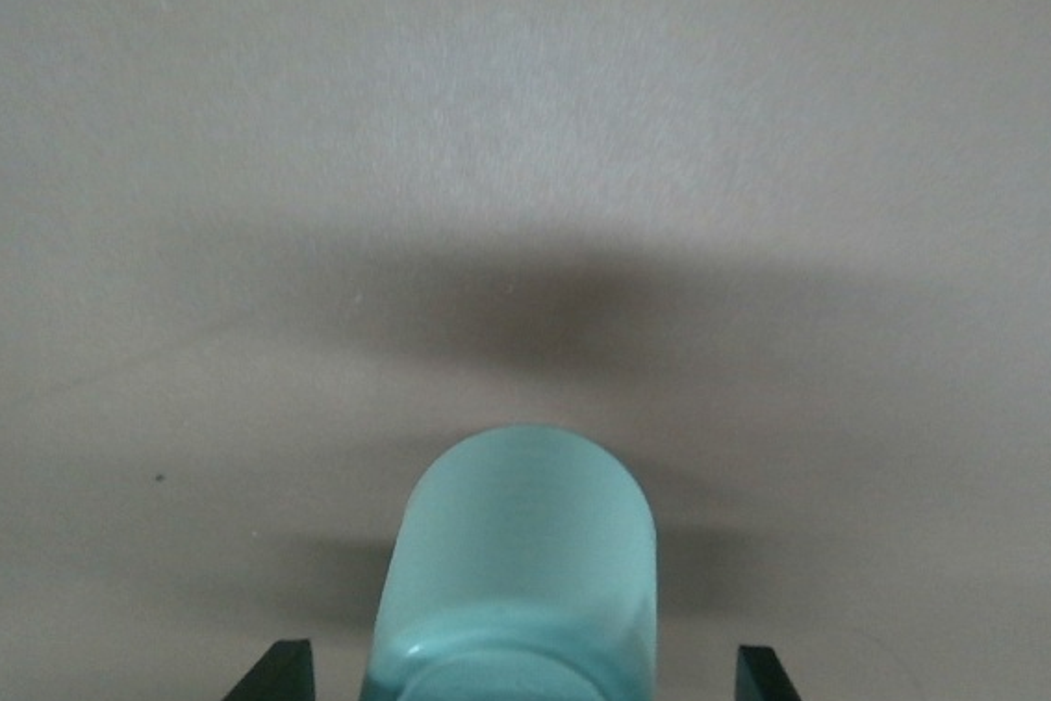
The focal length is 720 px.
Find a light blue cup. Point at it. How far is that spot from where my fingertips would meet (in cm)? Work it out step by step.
Where the fingertips would meet: at (532, 662), depth ≈ 16.4 cm
Light blue cup: at (506, 696), depth ≈ 12.6 cm
Forward = object depth - fingertip depth = 12.6 - 16.4 = -3.8 cm
Right of the fingertips ≈ -0.2 cm
Down from the fingertips ≈ -0.8 cm
Total distance = √(forward² + right² + down²) = √((-3.8)² + (-0.2)² + (-0.8)²) = 3.9 cm
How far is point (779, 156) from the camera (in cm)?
18.1
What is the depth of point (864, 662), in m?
0.220
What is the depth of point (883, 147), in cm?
18.1
